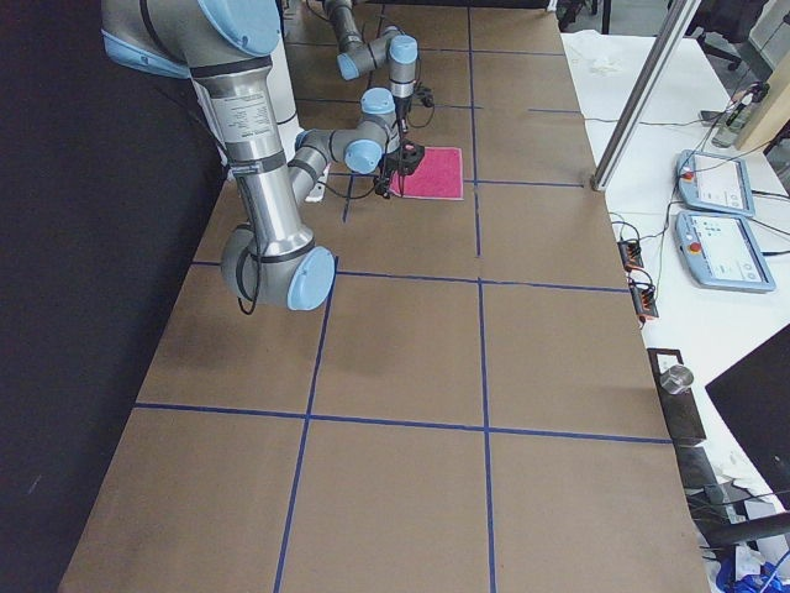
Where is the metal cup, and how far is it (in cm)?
(678, 378), 109.4 cm
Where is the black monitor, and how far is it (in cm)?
(752, 399), 88.4 cm
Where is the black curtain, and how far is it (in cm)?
(112, 172), 101.7 cm
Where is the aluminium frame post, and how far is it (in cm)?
(675, 22), 102.1 cm
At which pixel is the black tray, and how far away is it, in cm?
(680, 416), 106.1 cm
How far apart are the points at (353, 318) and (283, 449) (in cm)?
35.7
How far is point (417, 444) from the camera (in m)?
0.990
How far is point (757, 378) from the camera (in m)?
0.865
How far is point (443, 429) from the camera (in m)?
1.006
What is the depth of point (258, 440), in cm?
99.4
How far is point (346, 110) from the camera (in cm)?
167.3
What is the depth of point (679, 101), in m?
1.907
